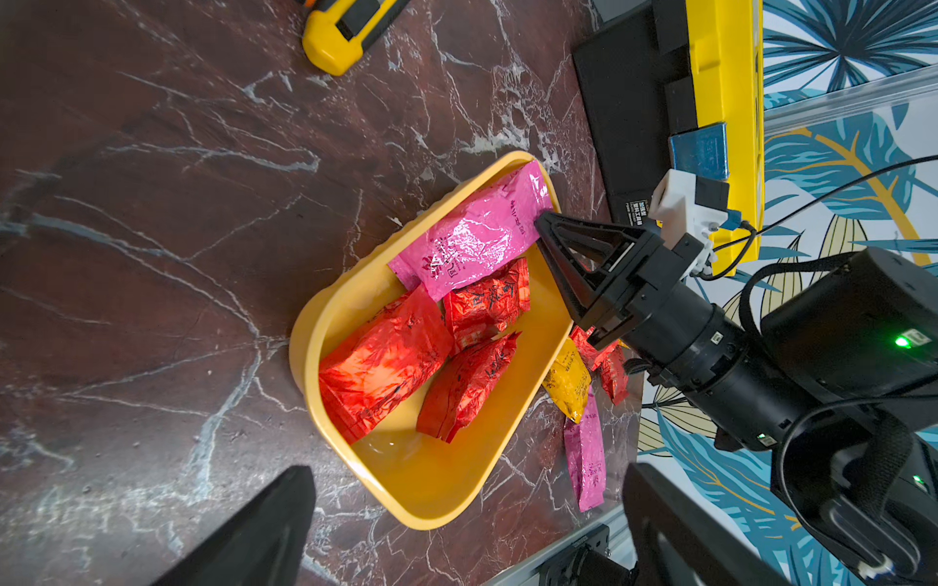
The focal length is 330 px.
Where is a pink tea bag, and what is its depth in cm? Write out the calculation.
Location: (486, 230)
Edges: (405, 286), (548, 189)
Span in pixels = sqrt((548 - 405)^2 + (286 - 189)^2) = 173 px
Actual span: about 13.3 cm
Depth = focal length * actual span / span in pixels = 330 * 13.3 / 173 = 25.4 cm
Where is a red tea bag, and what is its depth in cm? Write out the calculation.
Location: (395, 350)
Edges: (355, 330), (411, 393)
Span in pixels = sqrt((411 - 355)^2 + (393 - 330)^2) = 84 px
Actual span: about 5.4 cm
Depth = focal length * actual span / span in pixels = 330 * 5.4 / 84 = 21.2 cm
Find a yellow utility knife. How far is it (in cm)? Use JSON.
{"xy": [347, 25], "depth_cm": 20.0}
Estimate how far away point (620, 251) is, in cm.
23.9
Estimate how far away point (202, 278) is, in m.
0.169
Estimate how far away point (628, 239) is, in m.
0.236
